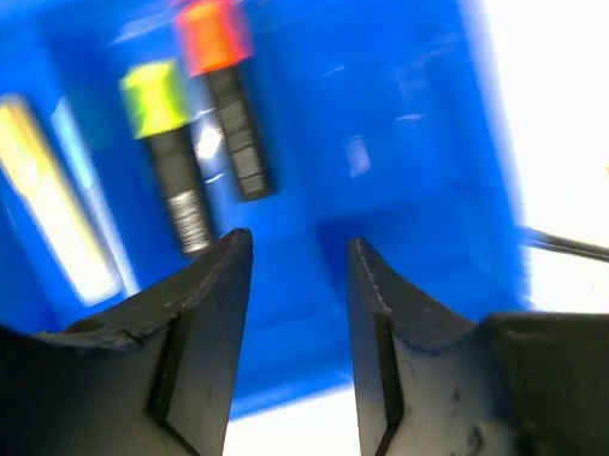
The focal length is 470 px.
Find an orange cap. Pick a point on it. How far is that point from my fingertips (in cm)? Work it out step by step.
Where the fingertips would meet: at (296, 243), depth ~ 14.9 cm
Orange cap: at (210, 23), depth ~ 23.9 cm
Forward = object depth - fingertip depth = 23.9 - 14.9 = 9.0 cm
Right of the fingertips ~ -4.7 cm
Down from the fingertips ~ -10.1 cm
Distance = sqrt(forward**2 + right**2 + down**2) = sqrt(9.0**2 + (-4.7)**2 + (-10.1)**2) = 14.3 cm
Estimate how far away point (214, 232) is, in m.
0.268
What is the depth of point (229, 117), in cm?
24.8
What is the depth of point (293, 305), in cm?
28.6
